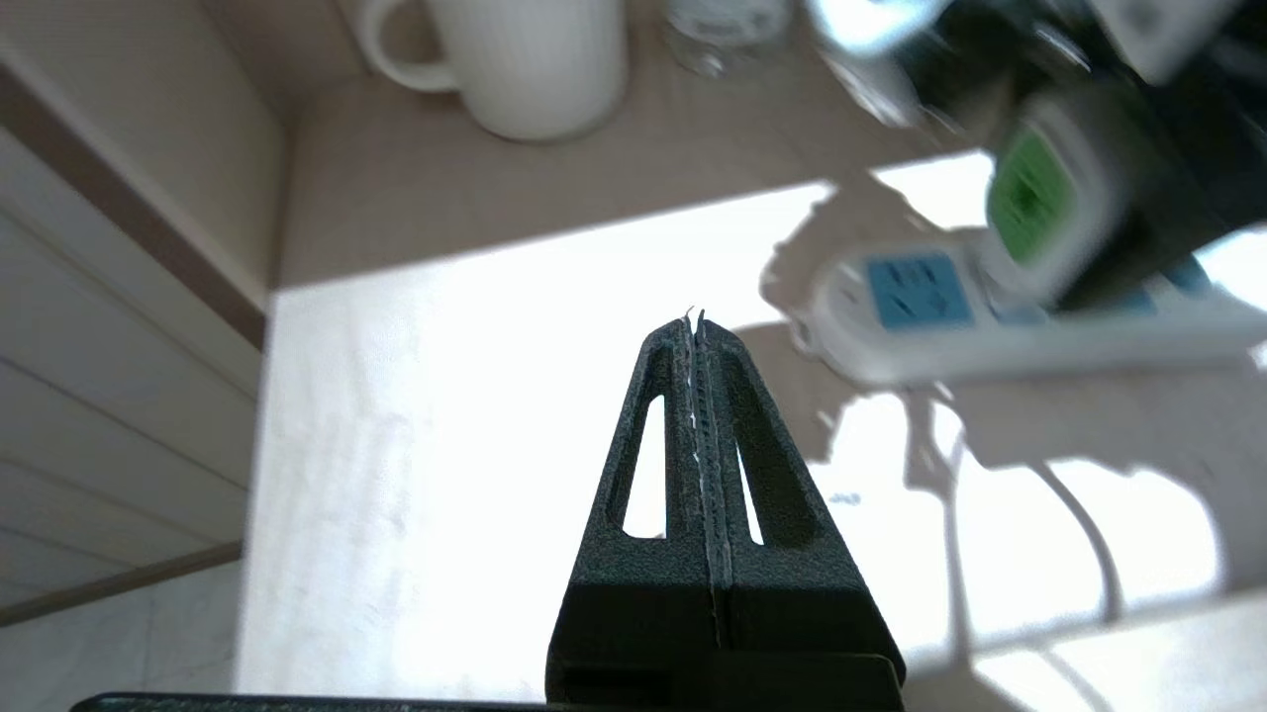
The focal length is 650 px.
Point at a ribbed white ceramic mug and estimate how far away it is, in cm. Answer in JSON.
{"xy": [535, 65], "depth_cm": 32.5}
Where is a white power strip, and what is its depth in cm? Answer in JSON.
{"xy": [904, 322], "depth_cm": 25.8}
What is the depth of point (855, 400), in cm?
27.2
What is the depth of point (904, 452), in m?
0.26
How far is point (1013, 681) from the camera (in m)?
0.22
